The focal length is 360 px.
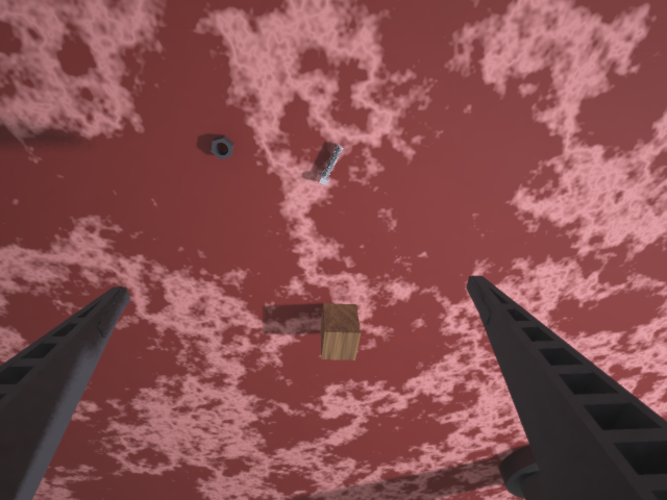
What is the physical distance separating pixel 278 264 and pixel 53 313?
15.5cm

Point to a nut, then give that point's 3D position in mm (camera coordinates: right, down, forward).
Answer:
(219, 152), at (-57, -49, 182)

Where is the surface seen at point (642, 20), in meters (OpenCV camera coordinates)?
(0.137, -0.102, 0.161)

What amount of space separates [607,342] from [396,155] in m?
0.239

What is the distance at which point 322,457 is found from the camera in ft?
1.201

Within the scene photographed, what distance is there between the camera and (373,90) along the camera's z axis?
6.77 inches

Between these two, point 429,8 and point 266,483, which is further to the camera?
point 266,483

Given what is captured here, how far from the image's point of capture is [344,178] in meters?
0.197

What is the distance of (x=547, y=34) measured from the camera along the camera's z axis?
0.163 metres

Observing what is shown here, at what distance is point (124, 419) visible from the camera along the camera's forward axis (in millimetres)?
312

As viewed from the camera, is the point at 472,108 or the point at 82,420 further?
the point at 82,420

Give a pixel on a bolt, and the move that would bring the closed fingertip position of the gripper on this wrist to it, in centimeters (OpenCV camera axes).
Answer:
[329,166], offset (0.9, -5.5, 7.3)

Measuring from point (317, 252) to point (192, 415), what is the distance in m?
0.201

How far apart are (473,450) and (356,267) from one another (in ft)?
0.896

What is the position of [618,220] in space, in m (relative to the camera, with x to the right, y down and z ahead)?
(0.173, -0.018, 0.221)

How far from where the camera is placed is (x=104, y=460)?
1.144 ft

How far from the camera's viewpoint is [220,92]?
0.169 metres

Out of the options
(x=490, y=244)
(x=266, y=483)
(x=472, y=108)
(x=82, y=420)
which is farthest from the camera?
(x=266, y=483)

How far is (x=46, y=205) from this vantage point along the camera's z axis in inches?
7.76

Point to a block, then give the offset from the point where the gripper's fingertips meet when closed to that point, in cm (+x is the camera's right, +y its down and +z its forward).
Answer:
(340, 331), offset (1.5, 3.9, 11.3)
